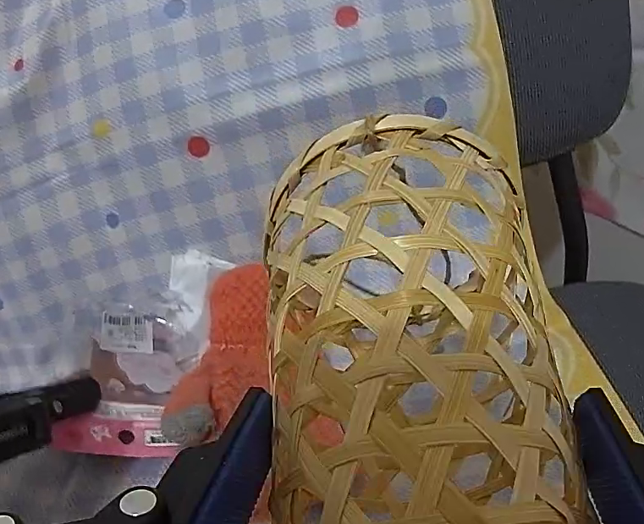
The z-distance from the camera to the spot at (71, 306) is 38.6 centimeters.
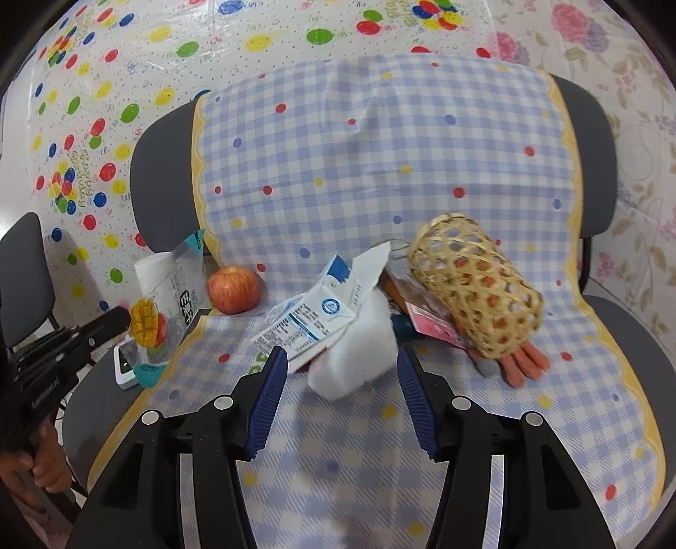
The z-distance from the camera to the spot at (442, 262) is 22.2 centimeters.
